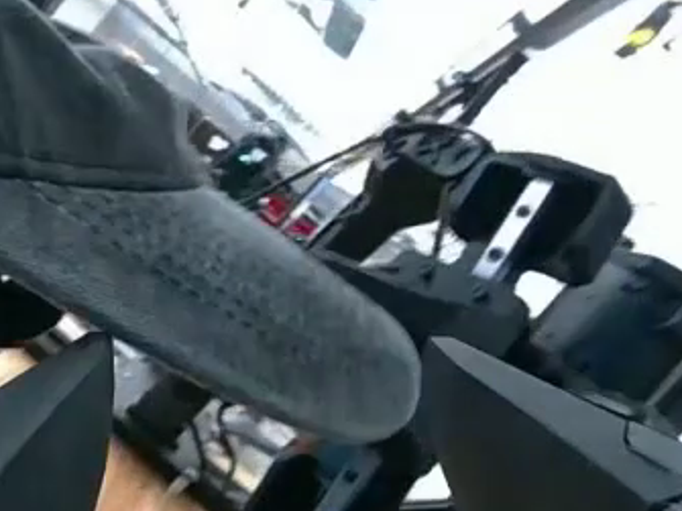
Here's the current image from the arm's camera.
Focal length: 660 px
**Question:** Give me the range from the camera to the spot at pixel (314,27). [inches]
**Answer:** Approximately 172.8 in.

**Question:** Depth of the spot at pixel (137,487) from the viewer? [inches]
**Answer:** Approximately 23.8 in.

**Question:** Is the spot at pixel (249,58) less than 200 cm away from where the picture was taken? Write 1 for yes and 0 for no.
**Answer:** 0

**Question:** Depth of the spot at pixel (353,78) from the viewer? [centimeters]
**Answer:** Approximately 446.9 cm.

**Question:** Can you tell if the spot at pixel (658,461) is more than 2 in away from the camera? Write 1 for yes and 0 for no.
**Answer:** 1

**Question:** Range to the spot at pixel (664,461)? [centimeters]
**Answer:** Approximately 7.4 cm.

